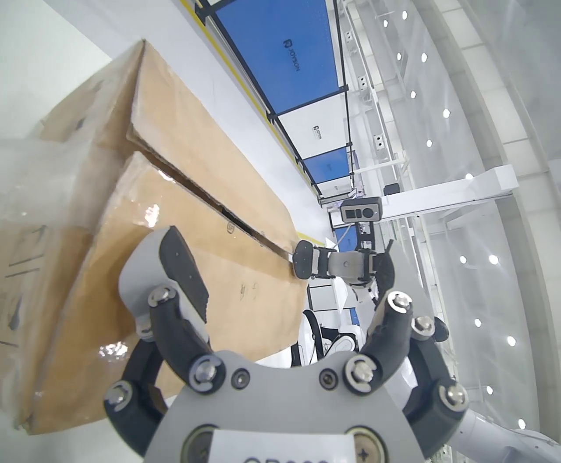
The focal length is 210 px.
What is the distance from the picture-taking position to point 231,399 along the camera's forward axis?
0.06 m

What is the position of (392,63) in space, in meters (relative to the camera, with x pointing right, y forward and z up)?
(4.260, 7.941, 6.707)

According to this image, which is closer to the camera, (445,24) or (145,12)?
(145,12)

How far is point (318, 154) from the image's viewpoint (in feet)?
13.57

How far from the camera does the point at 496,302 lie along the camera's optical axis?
5962mm

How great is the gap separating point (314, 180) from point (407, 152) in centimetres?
483.6

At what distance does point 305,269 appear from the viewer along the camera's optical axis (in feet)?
1.05

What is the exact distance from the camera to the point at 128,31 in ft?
3.16

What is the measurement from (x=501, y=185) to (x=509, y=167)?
0.57 m

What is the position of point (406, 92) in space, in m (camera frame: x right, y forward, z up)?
(4.732, 7.940, 5.486)

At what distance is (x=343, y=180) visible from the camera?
5461mm

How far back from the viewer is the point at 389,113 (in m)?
8.04

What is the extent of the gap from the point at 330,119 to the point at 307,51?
1.17 m

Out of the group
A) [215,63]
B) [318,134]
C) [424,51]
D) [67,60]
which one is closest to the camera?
[67,60]

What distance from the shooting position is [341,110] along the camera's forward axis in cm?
301.9

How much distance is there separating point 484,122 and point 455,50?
2494 millimetres

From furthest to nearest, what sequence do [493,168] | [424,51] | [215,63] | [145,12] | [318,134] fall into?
[424,51], [493,168], [318,134], [215,63], [145,12]

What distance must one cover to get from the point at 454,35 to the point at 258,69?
7.59 metres

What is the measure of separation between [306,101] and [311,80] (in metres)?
0.32

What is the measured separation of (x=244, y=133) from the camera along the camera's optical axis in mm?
2188

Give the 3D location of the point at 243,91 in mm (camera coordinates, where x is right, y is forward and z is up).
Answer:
(-482, 2302, 1573)

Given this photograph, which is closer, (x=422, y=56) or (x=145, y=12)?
(x=145, y=12)

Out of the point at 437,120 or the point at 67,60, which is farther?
the point at 437,120
